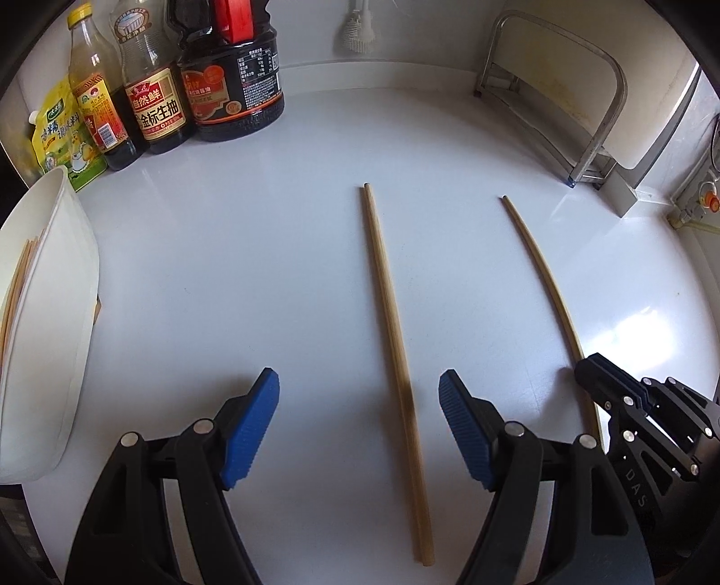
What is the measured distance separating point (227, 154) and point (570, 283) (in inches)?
12.43

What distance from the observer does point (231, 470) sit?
6.2 cm

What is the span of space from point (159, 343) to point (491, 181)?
28.1 centimetres

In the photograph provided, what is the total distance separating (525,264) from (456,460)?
5.40 inches

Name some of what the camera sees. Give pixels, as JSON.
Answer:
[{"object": "white oval bin", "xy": [50, 315]}, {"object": "yellow pouch", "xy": [63, 135]}]

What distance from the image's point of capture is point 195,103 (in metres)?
0.178

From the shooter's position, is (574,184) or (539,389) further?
(574,184)

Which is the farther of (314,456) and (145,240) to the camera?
(145,240)

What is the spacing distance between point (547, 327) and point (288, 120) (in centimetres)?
30.0

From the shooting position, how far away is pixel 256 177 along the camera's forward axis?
0.637 ft

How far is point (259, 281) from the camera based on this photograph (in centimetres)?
15.3

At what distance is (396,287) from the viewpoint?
15.5 cm

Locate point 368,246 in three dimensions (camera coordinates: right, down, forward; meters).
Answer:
(0.005, -0.033, 0.166)

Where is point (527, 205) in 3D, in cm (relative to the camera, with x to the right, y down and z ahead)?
(14.6, -8.3, 19.7)

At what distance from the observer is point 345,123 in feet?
0.771

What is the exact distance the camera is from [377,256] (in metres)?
0.161

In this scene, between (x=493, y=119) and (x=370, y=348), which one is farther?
(x=493, y=119)

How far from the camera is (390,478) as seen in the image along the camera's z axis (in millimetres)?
110
